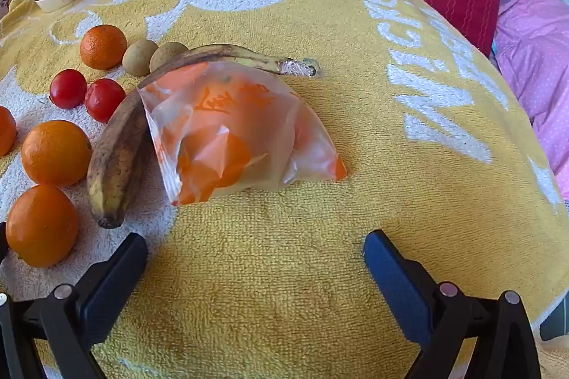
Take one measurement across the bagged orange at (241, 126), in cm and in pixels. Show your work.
Real size ≈ 5.2 cm
Edges: (231, 62), (252, 187)
Apparent size = √((252 - 231)² + (187 - 62)²) = 127 px
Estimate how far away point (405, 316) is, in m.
0.064
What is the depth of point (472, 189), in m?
0.116
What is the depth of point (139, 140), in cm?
11.3
